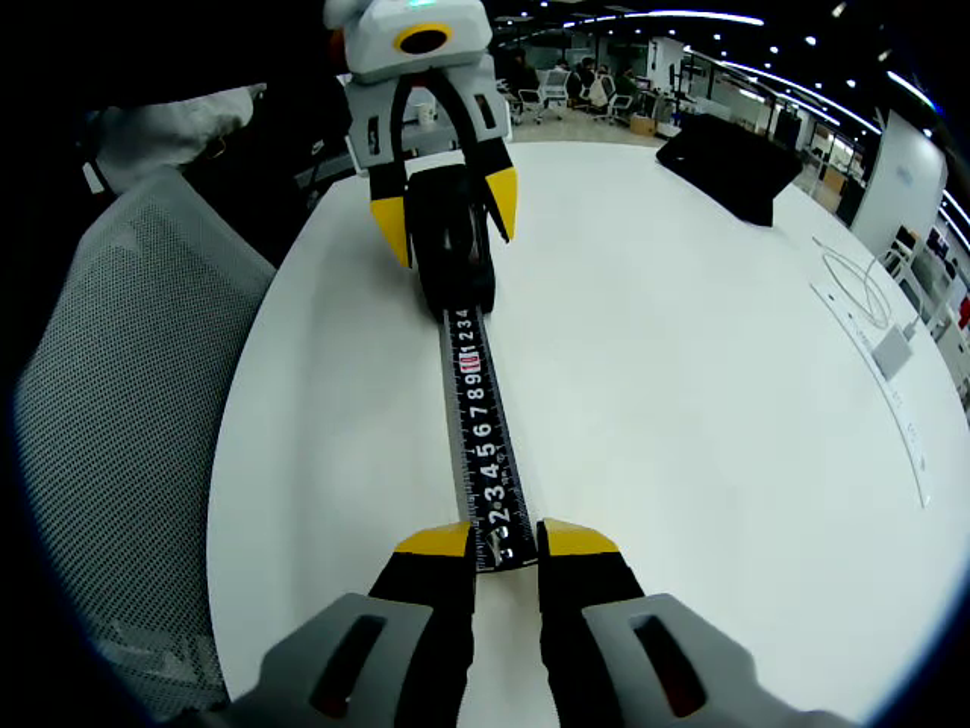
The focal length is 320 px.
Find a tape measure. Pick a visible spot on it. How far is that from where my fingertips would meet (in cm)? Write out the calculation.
Where the fingertips would meet: at (506, 519), depth ≈ 12.5 cm
Tape measure: at (479, 431), depth ≈ 14.7 cm
Ahead = object depth − fingertip depth = 14.7 − 12.5 = 2.2 cm
Right of the fingertips ≈ -1.2 cm
Down from the fingertips ≈ -3.4 cm
Distance = √(ahead² + right² + down²) = √(2.2² + (-1.2)² + (-3.4)²) = 4.2 cm
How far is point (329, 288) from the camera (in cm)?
24.4
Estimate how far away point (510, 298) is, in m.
0.217
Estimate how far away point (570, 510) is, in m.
0.134
